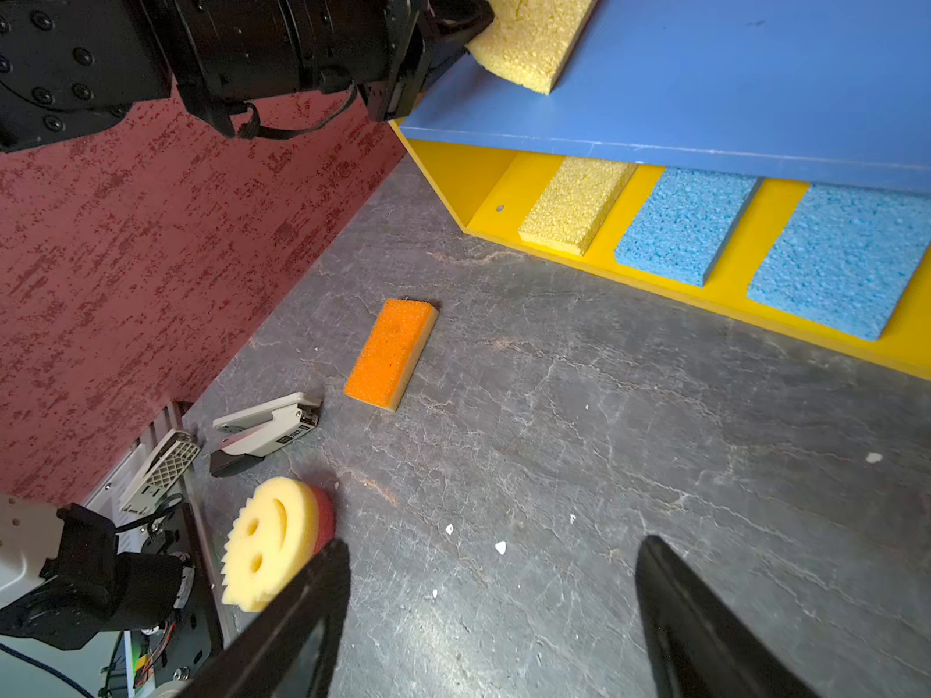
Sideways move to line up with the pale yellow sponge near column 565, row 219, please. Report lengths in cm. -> 7.5 cm to the right
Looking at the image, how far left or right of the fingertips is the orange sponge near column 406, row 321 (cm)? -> 9.0 cm to the left
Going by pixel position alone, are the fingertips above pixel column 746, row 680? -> yes
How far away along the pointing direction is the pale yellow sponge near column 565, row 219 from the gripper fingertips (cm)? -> 33.2 cm
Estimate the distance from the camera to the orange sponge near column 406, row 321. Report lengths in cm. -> 43.3 cm
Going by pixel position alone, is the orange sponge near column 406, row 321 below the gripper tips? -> no
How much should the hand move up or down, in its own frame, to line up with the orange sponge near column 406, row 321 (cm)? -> 8.6 cm down
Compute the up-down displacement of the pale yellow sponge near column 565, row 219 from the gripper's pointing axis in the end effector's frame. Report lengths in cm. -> 1.7 cm up
